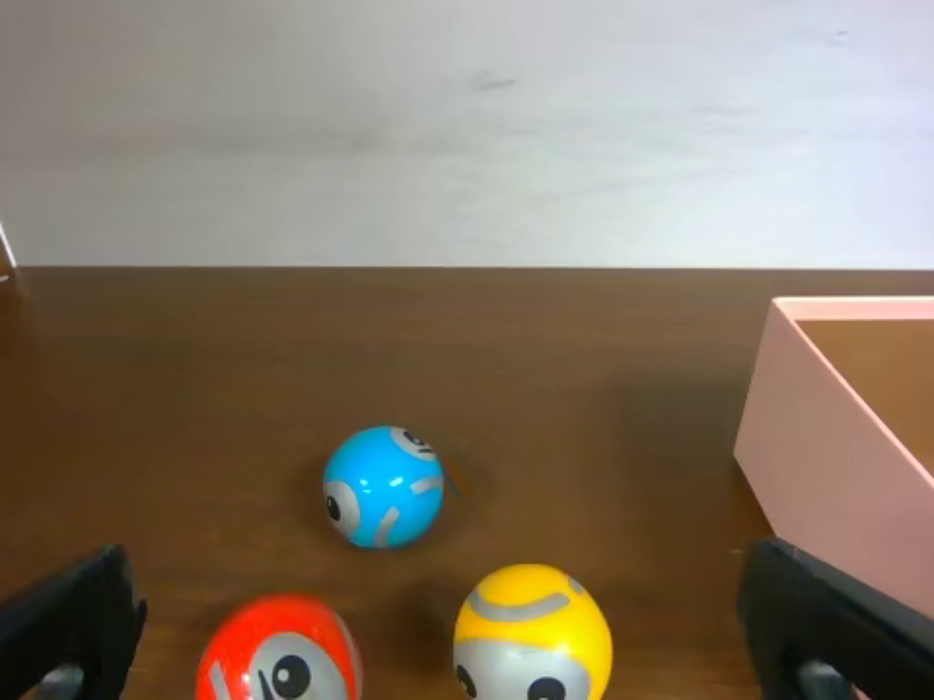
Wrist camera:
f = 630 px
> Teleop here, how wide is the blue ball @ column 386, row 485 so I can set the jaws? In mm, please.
approx. 58 millimetres
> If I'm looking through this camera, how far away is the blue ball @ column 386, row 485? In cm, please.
approx. 29.3 centimetres
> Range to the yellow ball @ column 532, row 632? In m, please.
approx. 0.215 metres
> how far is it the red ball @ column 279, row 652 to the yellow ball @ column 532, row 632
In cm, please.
approx. 8.5 centimetres
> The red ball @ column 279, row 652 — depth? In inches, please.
approx. 8.2 inches
